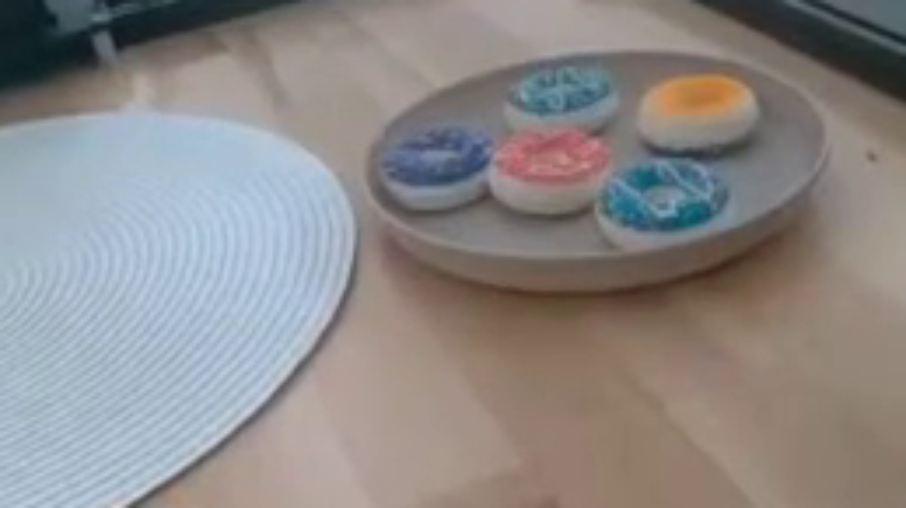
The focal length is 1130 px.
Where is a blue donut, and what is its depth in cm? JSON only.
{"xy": [669, 194], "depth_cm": 42.1}
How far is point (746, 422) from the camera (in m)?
0.34
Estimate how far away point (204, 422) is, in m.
0.38
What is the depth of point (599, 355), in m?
0.38
